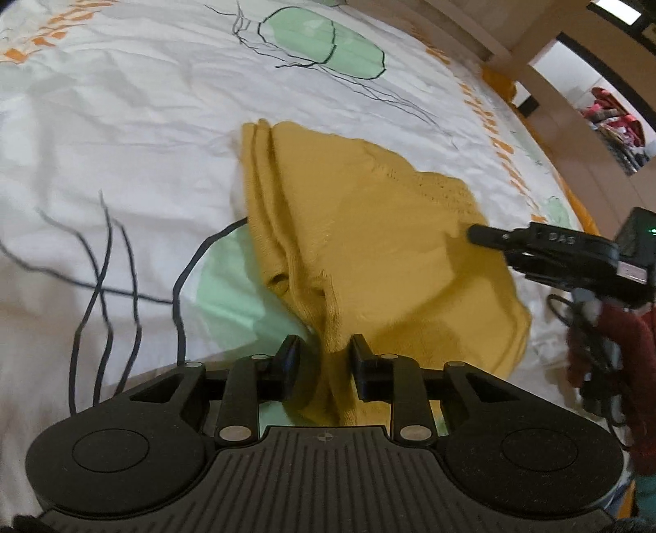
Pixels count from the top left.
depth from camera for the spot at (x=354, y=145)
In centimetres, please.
~22.7 centimetres
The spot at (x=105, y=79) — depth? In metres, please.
~0.178 metres
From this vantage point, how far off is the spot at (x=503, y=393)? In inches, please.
~2.9 inches
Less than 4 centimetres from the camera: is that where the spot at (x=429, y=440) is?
no
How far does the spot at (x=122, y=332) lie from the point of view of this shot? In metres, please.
~0.115 metres
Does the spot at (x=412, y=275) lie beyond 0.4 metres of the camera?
no
